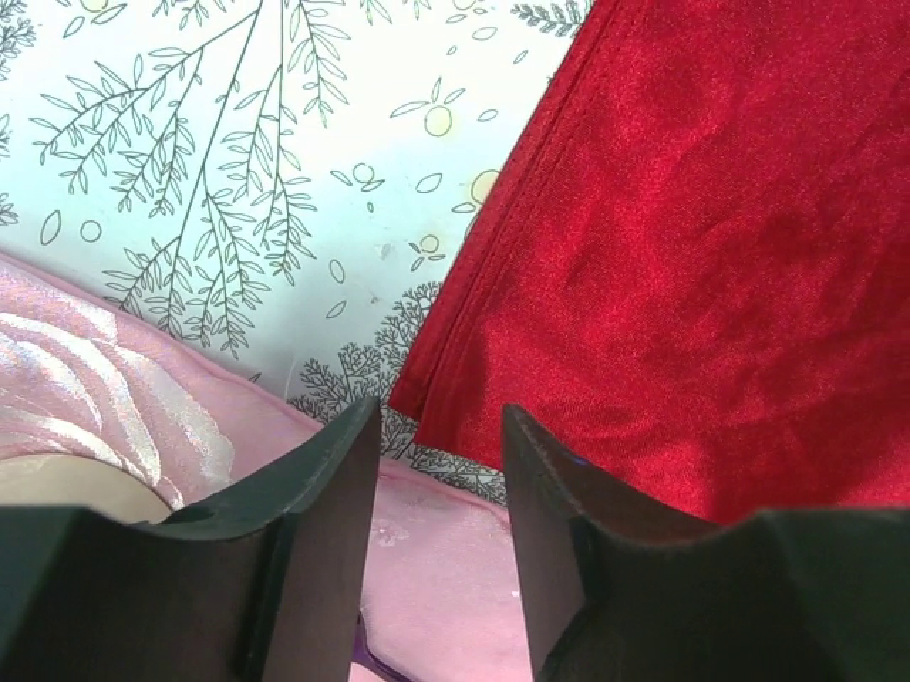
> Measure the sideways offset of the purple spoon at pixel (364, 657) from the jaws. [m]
Left 0.03 m.
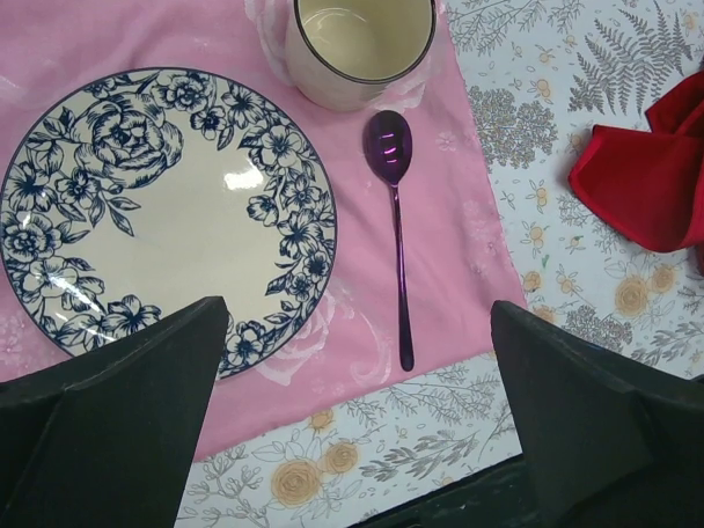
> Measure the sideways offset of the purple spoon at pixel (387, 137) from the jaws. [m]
Right 0.02 m.
